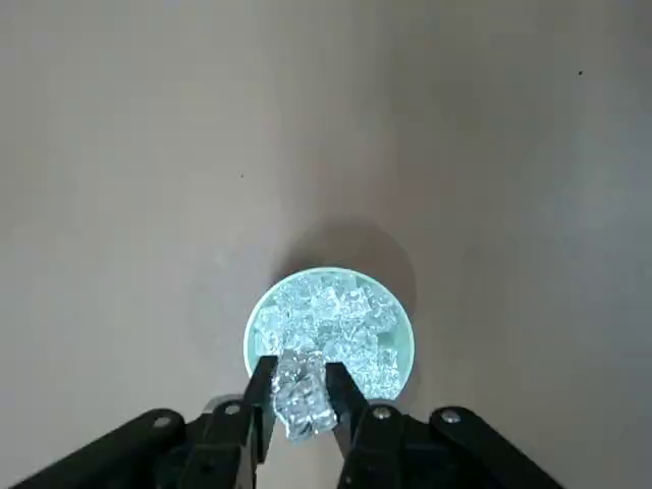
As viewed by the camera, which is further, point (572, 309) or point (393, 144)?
point (572, 309)

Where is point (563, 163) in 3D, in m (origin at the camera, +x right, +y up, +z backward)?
(0.206, 0.076, -0.342)

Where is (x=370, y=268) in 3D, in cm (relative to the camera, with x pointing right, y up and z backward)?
(3.8, -1.6, -35.6)

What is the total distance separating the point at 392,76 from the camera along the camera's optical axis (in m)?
0.33

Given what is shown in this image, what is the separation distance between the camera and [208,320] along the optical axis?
0.36m

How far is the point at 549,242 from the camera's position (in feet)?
1.16

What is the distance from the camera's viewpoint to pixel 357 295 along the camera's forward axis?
0.31 meters

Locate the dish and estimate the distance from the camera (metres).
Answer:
[403,328], 0.314 metres

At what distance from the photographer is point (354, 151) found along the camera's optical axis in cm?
34.0

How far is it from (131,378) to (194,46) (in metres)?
0.30

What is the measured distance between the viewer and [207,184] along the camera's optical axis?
0.34 metres

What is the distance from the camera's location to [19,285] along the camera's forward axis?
0.36 metres

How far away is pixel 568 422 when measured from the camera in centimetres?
37.9

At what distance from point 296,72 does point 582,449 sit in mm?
444

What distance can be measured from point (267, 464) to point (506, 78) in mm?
414

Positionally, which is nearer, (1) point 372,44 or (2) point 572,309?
(1) point 372,44

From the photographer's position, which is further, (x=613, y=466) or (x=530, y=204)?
(x=613, y=466)

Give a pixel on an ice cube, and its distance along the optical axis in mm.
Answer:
(299, 400), 134 mm

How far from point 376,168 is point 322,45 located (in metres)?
0.11
